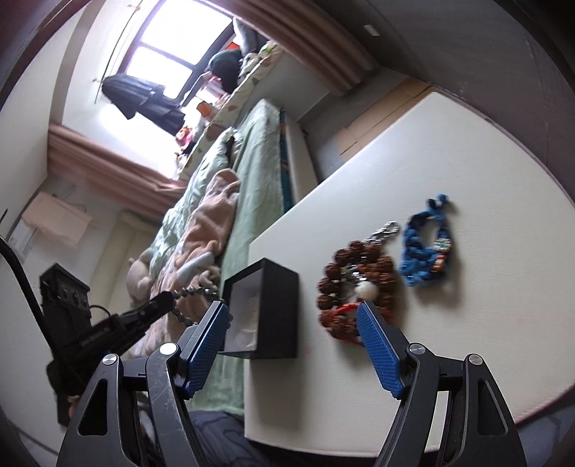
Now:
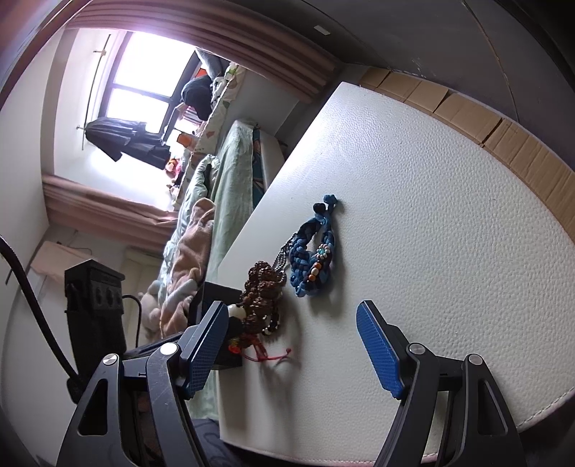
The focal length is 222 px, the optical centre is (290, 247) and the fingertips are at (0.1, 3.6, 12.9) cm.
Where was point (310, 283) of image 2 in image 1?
[435, 273]
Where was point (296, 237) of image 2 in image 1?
[404, 227]
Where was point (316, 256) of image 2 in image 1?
[432, 249]
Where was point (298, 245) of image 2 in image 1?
[412, 235]
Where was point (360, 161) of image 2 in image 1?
[470, 171]
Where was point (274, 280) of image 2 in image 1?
[377, 265]
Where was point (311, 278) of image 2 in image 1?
[437, 269]
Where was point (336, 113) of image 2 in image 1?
[434, 119]
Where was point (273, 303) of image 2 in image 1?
[379, 288]
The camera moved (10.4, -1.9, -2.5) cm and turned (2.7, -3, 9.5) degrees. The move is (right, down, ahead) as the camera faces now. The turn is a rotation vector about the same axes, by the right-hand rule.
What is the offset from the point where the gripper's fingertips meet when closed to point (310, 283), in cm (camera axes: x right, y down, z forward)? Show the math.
Match in image 1: (435, 273)
Lens distortion: too large to triangulate
Depth ~ 16.2 cm
Right of the camera = (x - centre x) * depth / focal length = (310 - 290) * 16.2 / 222 = 1.5 cm
Down from the camera = (y - centre y) * depth / focal length = (283 - 247) * 16.2 / 222 = 2.6 cm
Offset = (right, down, depth) - fingertips = (1.5, 2.6, 16.2) - (0.1, 3.6, 12.9) = (1.4, -1.0, 3.3) cm
Is that point where the fingertips would close? no
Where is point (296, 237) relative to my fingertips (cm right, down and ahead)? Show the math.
Match in image 1: (404, 227)
Lens distortion: too large to triangulate
Depth ~ 20.1 cm
Right of the camera = (x - centre x) * depth / focal length = (296 - 290) * 20.1 / 222 = 0.5 cm
Down from the camera = (y - centre y) * depth / focal length = (237 - 247) * 20.1 / 222 = -0.9 cm
Offset = (right, down, depth) - fingertips = (0.5, -0.9, 20.1) - (0.1, 3.6, 12.9) = (0.4, -4.5, 7.2) cm
Is that point where the fingertips would close? no
